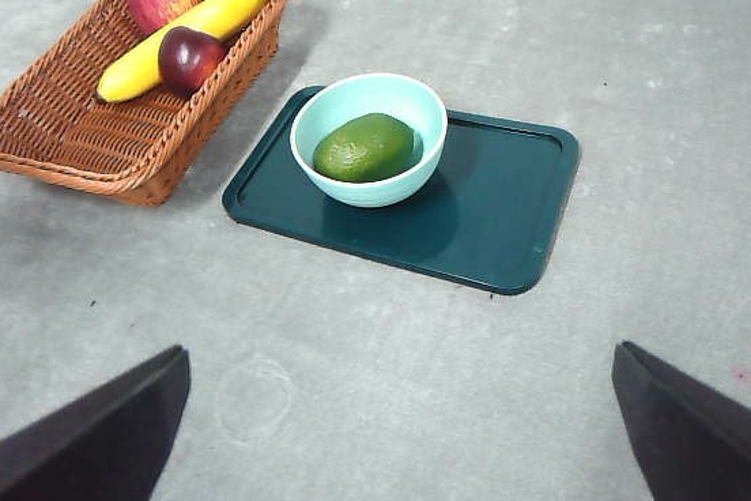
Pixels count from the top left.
1. Is the avocado near (365, 147) still farther away than 5.5in along the line the tool tip is pointing?
Yes.
2. How far do the fingertips need to slide left or right to match up with the dark tray near (499, 206)?
Right by 3.0in.
3. Tool tip moves 20in along its heading. Still short of the dark tray near (499, 206) afterwards?
No.
4. The avocado near (365, 147), left or right of the fingertips, and how much?
Left by 1.1in.
